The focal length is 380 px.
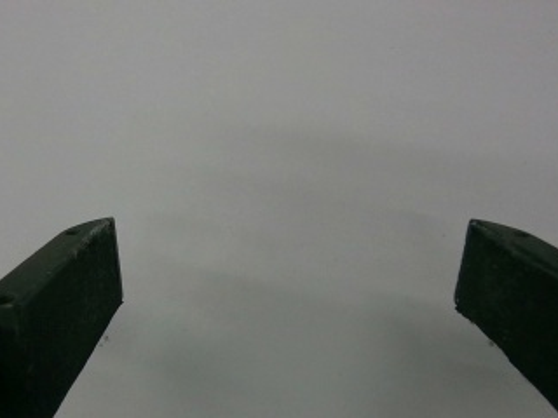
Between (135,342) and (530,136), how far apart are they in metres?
0.166

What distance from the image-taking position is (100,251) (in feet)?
0.250

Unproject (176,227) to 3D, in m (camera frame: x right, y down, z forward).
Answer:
(-0.036, 0.007, 0.133)

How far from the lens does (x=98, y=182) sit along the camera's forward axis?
0.472 feet

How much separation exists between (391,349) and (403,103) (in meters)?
0.105

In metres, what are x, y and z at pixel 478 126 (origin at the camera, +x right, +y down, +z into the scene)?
(0.082, -0.034, 0.161)

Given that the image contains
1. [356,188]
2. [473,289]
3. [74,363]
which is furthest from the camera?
[356,188]

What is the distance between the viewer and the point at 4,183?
0.143 m

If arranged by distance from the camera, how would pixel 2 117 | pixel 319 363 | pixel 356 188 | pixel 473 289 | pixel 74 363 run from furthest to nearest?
1. pixel 2 117
2. pixel 356 188
3. pixel 319 363
4. pixel 473 289
5. pixel 74 363

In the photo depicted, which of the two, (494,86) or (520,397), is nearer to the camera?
(520,397)

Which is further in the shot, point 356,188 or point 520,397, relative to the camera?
point 356,188

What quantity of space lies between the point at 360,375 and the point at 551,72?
0.165 m

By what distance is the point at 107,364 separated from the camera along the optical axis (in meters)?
0.107

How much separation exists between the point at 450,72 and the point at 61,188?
0.177 metres

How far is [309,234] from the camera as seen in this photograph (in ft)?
0.433

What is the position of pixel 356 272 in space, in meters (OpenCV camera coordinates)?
(0.025, 0.021, 0.124)

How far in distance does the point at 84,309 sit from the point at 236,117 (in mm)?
111

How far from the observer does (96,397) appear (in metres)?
0.103

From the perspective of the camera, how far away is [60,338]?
6.3cm

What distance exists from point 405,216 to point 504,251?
57 millimetres

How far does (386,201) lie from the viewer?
14.0 centimetres

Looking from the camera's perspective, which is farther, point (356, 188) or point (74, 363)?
point (356, 188)

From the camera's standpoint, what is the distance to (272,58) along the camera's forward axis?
0.609 feet
